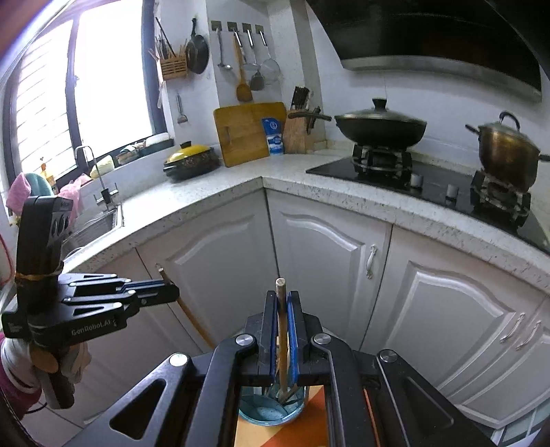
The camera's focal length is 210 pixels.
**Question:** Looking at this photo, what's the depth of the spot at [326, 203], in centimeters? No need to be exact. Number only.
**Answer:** 55

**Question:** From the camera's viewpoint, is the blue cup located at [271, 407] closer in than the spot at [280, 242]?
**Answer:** yes

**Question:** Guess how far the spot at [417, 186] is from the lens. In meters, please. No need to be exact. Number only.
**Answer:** 0.42

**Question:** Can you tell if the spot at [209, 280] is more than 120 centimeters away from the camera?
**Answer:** no

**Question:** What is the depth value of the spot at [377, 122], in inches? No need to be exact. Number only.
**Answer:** 18

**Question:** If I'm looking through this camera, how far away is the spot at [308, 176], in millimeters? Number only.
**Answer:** 596

